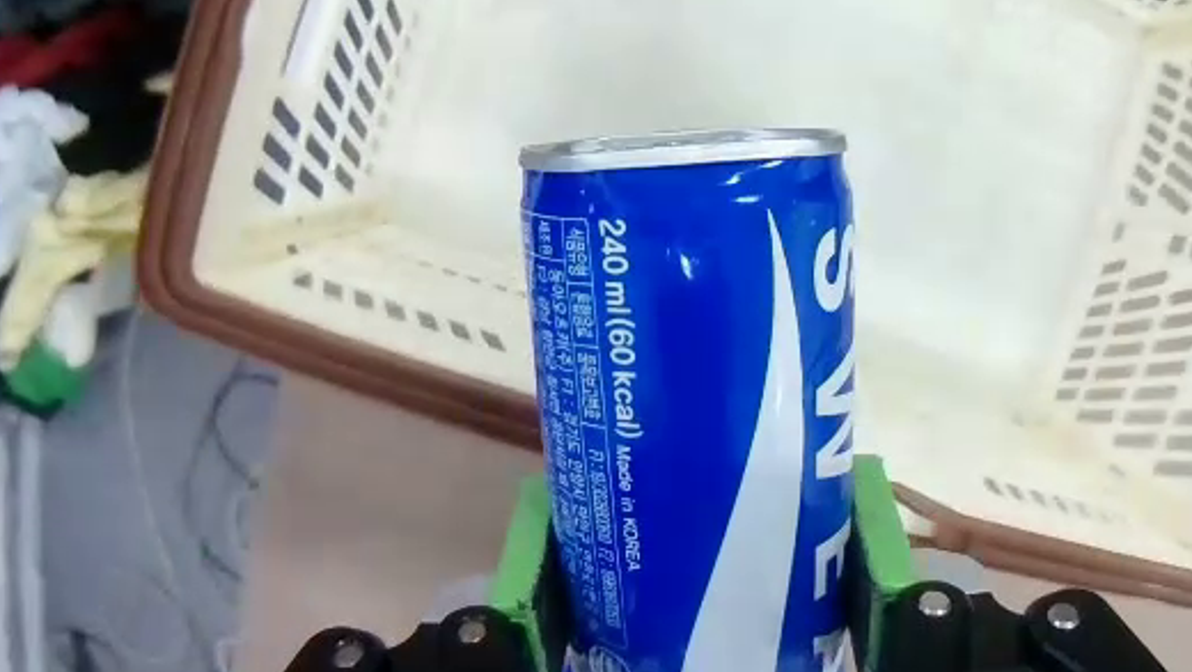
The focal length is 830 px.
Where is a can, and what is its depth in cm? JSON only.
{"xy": [688, 443], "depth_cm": 11.0}
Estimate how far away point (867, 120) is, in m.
0.40
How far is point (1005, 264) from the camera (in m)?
0.42
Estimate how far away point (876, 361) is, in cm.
42.2
